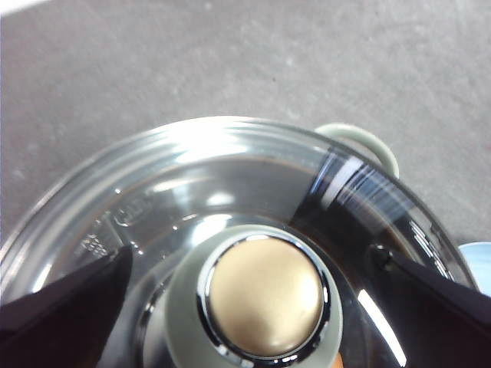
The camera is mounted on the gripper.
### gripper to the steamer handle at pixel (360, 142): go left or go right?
right

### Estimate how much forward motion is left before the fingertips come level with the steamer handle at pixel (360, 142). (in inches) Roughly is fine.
5 in

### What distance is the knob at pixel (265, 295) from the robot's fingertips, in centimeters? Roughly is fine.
2 cm

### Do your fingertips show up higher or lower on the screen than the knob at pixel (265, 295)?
higher

